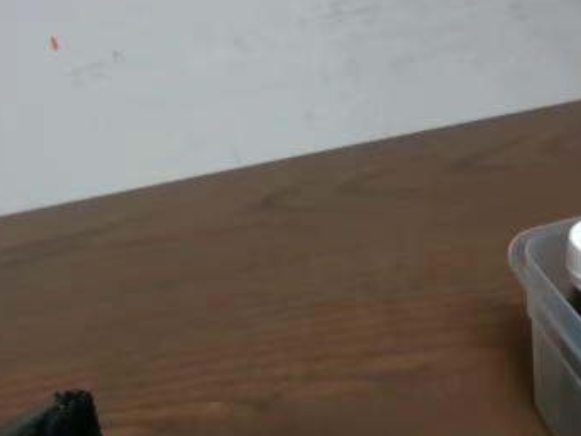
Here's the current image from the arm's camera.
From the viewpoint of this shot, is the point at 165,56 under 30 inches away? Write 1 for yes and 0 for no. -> 1
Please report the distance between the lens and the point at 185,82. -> Around 22.5 inches.
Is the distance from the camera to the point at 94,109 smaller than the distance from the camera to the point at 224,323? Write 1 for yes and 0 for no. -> 0
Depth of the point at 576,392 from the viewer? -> Around 8.5 inches.
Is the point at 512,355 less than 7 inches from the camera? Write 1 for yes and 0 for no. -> 0
